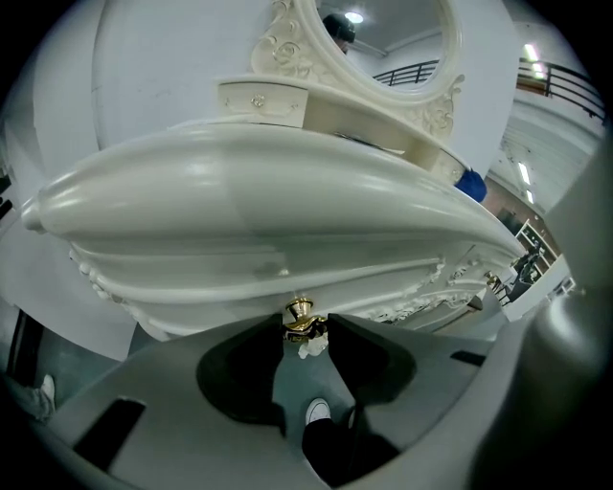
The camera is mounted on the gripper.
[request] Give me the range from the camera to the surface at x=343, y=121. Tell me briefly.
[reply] The depth at the surface at x=343, y=121 is 29.0 cm.
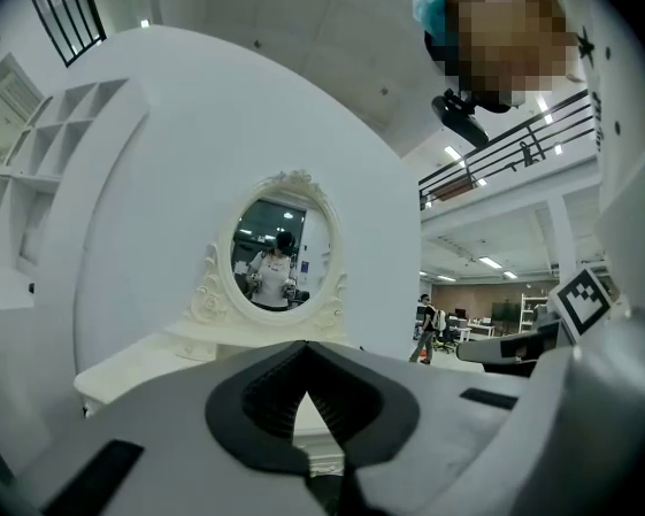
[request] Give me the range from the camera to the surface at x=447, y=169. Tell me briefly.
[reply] The depth at the surface at x=447, y=169 is 330.1 cm.
